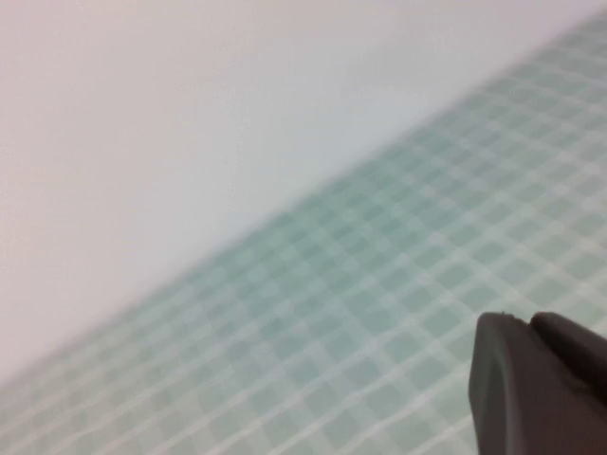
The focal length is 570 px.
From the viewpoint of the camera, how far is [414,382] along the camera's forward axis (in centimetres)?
51.5

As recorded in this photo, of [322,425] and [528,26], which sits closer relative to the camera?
[322,425]

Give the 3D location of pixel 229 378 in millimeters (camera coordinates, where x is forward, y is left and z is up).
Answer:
(606, 73, -152)

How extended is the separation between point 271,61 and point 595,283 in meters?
0.402

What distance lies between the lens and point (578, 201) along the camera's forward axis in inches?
23.60

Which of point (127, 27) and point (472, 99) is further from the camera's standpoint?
point (472, 99)

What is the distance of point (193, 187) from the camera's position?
0.674m

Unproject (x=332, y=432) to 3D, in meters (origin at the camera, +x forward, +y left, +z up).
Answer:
(0.511, -0.029, -0.176)

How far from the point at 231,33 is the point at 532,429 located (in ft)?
1.951

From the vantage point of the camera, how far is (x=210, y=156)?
667mm

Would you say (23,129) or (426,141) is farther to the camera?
(426,141)

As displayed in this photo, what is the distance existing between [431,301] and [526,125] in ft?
0.977

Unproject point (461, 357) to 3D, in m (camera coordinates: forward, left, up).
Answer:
(0.515, -0.145, -0.110)

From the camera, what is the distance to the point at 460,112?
805mm

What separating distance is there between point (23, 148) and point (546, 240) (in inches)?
20.84

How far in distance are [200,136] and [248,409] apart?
0.990 ft

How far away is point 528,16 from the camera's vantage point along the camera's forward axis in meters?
0.783

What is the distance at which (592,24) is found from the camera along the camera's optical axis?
2.745 ft

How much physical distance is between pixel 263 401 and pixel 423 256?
0.231 m

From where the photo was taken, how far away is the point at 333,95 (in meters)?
0.706

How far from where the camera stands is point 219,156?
67.2 centimetres
